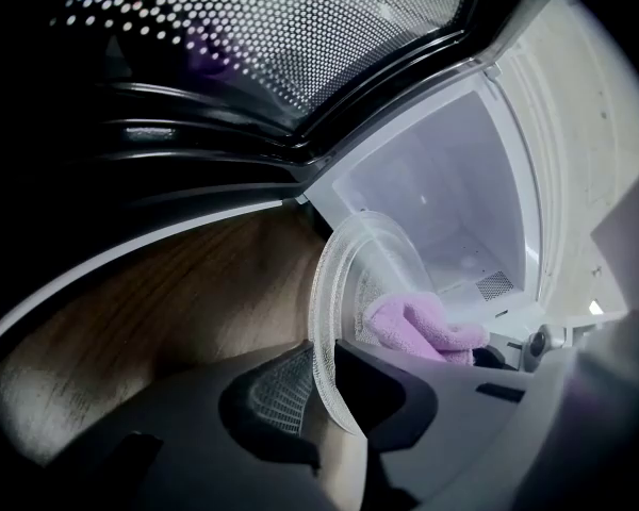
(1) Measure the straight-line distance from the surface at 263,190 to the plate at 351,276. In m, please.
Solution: 0.097 meters
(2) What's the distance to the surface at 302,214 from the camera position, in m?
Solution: 0.186 meters
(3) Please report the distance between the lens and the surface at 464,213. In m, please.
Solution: 0.301 meters
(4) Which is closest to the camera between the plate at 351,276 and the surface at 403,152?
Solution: The plate at 351,276
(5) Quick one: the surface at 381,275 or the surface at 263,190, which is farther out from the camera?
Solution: The surface at 381,275
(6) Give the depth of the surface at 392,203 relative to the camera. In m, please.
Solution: 0.389 meters
